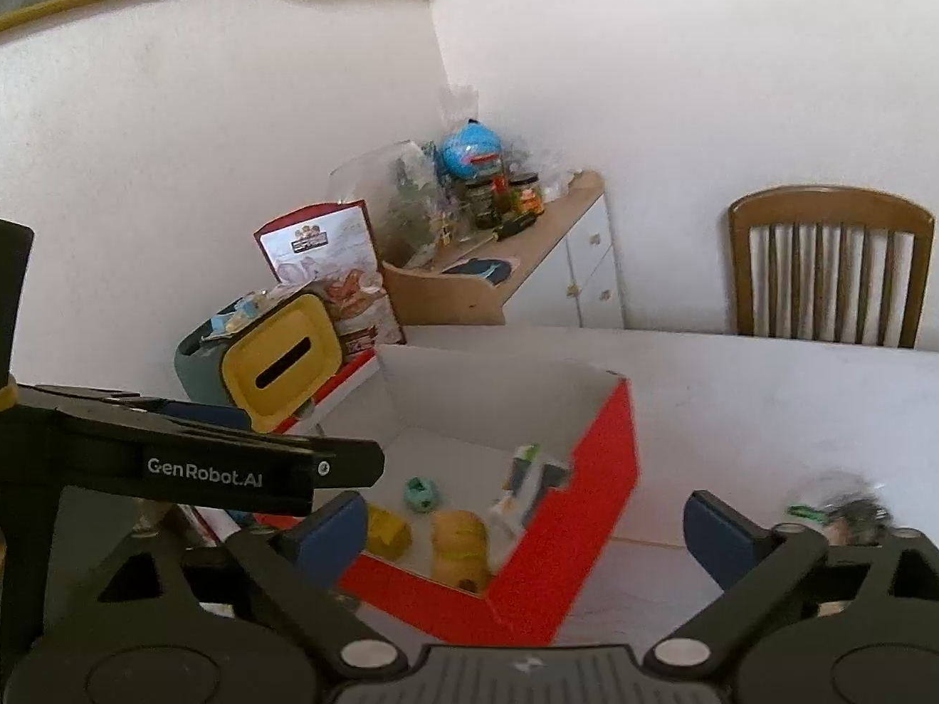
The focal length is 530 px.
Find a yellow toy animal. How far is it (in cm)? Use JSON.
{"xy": [460, 547], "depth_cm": 36.9}
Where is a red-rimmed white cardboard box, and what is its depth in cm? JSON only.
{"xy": [595, 473], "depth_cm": 36.6}
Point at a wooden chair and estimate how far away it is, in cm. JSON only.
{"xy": [826, 266], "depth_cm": 101.3}
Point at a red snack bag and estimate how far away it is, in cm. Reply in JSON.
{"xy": [333, 266], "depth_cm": 67.0}
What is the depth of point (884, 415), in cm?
43.2
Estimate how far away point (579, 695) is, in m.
0.049
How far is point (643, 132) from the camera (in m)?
1.087
